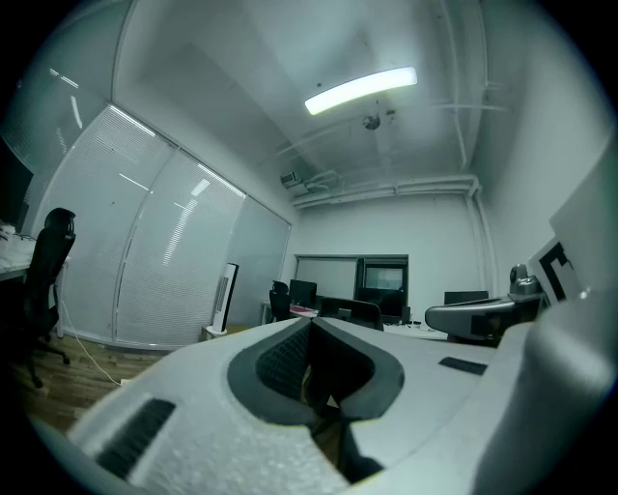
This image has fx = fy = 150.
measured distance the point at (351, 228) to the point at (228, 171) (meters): 2.4
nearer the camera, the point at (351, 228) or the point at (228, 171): point at (228, 171)
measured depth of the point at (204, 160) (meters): 1.6
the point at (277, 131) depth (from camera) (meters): 2.6
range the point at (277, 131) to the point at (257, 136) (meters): 0.6
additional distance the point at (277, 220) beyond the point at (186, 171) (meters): 1.4
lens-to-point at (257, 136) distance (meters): 2.3
